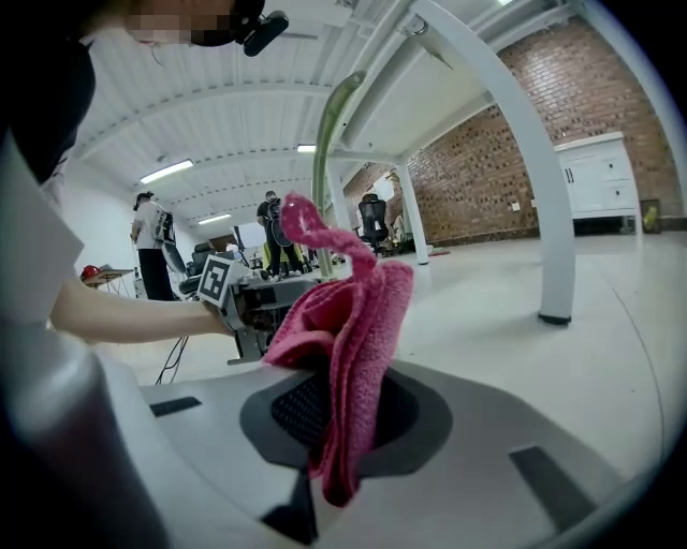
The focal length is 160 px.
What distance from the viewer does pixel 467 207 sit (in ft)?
6.17

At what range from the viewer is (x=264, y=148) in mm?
2764

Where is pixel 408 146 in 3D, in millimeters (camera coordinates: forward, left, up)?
(774, -359, 764)

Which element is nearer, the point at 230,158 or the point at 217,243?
the point at 230,158

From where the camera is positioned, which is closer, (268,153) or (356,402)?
(356,402)

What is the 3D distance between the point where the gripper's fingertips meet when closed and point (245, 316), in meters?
0.15

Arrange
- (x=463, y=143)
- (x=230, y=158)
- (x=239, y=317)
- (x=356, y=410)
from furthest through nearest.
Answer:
(x=230, y=158) → (x=463, y=143) → (x=239, y=317) → (x=356, y=410)

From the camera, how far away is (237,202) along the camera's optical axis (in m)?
4.68

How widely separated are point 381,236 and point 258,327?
2663mm

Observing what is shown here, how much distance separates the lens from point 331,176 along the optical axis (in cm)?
72.3

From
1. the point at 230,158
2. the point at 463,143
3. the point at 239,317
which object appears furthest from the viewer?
the point at 230,158

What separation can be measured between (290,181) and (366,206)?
11.136 ft

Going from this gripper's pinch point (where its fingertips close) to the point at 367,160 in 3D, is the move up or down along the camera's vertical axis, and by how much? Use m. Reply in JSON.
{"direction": "up", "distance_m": 0.720}

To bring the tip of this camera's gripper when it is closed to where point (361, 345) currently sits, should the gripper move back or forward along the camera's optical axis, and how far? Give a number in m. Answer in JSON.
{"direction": "back", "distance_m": 0.023}

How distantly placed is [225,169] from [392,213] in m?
4.10

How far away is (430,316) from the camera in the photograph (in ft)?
0.97

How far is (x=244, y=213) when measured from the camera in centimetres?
537.3

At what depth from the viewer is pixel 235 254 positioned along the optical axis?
485.2 centimetres

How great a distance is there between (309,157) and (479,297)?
178.38 inches

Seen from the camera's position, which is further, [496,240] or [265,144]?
[265,144]

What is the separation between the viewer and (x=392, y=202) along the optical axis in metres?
3.18

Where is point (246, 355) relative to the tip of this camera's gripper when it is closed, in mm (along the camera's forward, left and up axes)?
(89, 138, -61)

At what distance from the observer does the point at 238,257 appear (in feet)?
15.79

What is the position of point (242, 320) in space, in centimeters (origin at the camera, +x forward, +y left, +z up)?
(18.3, 13.6, -5.8)

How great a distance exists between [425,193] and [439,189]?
0.29 meters

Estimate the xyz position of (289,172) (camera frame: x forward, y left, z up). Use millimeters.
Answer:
(3975, 1650, 2927)

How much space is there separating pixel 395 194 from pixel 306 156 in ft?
7.96
